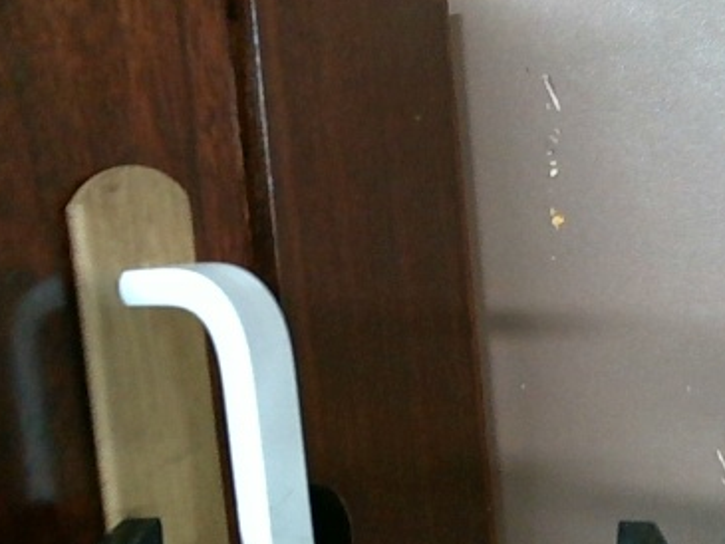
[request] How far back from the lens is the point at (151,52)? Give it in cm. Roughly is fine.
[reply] 16 cm.
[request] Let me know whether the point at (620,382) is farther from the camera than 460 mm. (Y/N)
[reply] N.
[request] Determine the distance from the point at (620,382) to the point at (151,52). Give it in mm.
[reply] The distance is about 187 mm.
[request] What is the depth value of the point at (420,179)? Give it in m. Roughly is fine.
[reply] The point at (420,179) sits about 0.25 m away.
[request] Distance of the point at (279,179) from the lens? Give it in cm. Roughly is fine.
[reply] Approximately 19 cm.
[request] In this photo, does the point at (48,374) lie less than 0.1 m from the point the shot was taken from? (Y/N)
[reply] N.
